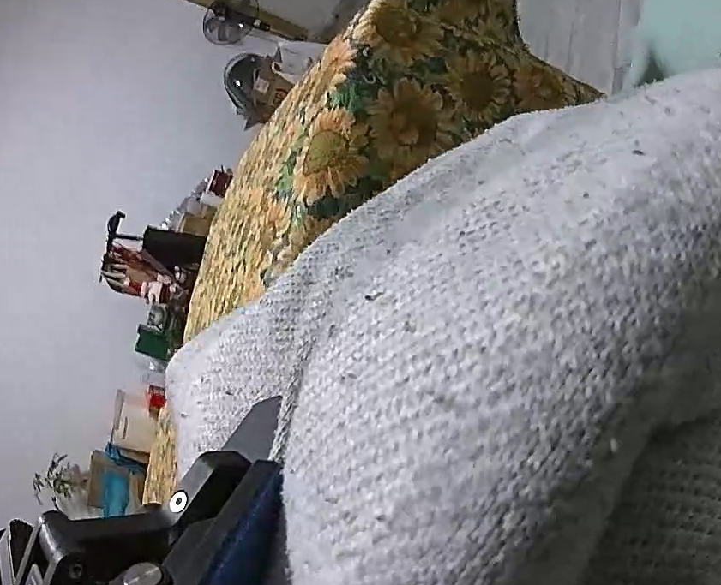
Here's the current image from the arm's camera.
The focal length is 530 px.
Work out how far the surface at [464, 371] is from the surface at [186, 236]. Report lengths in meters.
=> 2.646
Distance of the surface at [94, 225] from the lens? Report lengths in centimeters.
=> 283.6
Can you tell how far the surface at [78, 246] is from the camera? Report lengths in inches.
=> 109.8
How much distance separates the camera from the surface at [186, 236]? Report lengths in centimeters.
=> 254.5
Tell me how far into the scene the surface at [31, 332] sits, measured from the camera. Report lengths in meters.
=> 2.613
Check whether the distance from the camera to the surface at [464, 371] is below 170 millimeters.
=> Yes
